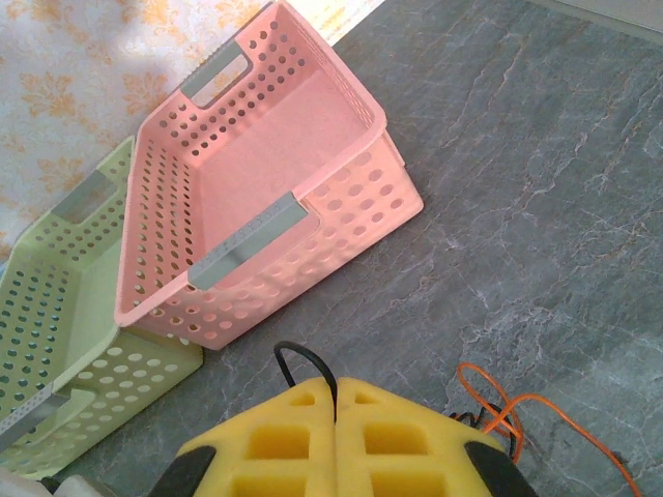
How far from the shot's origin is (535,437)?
177 mm

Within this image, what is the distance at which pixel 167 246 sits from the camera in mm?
344

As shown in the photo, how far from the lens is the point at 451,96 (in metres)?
0.318

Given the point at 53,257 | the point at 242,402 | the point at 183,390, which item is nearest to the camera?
the point at 242,402

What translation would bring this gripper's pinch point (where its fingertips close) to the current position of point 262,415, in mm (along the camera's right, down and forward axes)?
(-14, -4, -20)

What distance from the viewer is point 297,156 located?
1.271ft

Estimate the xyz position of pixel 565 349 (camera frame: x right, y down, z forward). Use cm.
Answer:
(10.7, 4.9, 18.7)

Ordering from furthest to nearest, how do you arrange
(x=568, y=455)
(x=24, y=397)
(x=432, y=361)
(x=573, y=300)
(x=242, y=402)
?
(x=24, y=397) → (x=242, y=402) → (x=432, y=361) → (x=573, y=300) → (x=568, y=455)

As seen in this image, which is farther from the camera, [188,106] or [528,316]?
[188,106]

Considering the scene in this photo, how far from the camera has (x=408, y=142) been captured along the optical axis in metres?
0.318

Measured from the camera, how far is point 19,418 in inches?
10.42

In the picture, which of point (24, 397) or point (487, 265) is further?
point (24, 397)

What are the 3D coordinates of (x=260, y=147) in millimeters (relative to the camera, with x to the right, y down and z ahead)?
(-81, -105, 435)

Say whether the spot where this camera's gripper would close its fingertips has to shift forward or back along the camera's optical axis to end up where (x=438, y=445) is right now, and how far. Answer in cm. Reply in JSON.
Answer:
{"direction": "back", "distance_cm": 3.0}

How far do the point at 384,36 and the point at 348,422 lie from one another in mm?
432

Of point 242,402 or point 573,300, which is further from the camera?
point 242,402

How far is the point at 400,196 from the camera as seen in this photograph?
0.254 m

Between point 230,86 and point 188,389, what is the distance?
1.035ft

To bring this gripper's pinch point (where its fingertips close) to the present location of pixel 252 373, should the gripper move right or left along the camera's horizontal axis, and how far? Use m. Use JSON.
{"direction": "left", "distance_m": 0.060}

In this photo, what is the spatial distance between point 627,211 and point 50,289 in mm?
564

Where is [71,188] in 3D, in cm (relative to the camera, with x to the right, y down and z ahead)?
(-32.2, -6.9, 49.0)

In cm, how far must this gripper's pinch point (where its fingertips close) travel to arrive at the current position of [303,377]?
17.7

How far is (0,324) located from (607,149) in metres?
0.544

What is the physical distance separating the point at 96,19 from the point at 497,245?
1.399ft

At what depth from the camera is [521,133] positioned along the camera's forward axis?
0.263 meters

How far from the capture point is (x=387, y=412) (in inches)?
2.89

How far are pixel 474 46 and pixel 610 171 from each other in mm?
173
